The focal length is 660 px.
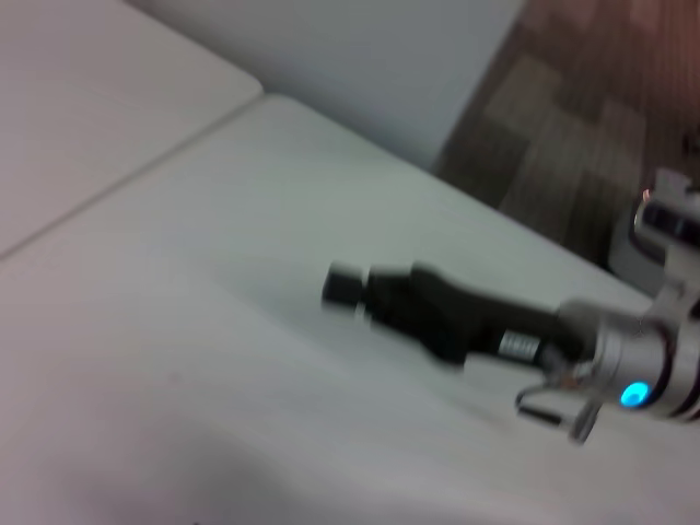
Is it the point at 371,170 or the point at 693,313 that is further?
the point at 371,170

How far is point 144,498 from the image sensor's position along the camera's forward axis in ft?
1.197

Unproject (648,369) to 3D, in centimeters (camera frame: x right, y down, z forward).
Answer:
(16.6, 5.6, 36.5)

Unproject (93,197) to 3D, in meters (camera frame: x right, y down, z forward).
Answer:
(-0.193, -0.053, 0.519)

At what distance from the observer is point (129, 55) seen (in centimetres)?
68.4

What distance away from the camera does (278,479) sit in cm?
39.9

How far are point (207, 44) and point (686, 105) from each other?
2918 mm

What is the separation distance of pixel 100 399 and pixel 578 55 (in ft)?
10.423

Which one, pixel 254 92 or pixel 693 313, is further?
pixel 254 92

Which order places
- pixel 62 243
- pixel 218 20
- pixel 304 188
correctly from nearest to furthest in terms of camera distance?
pixel 62 243, pixel 304 188, pixel 218 20

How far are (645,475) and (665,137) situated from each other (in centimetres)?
264.5

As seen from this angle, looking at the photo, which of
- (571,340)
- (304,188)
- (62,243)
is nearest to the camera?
(571,340)

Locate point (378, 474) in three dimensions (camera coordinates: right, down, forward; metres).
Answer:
(0.023, 0.133, 0.425)

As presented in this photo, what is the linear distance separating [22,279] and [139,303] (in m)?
0.075

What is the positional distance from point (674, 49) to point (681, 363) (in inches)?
143.57

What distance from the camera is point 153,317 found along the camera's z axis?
1.490 ft

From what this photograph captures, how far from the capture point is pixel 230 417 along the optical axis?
418mm

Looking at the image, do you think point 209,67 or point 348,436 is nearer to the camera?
point 348,436

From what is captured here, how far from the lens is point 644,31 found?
346.3cm

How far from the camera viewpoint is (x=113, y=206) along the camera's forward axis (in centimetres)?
51.9

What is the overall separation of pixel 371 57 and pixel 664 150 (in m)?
2.368

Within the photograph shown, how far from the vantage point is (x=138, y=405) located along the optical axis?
1.323 feet

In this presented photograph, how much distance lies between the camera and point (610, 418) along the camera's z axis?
532 millimetres
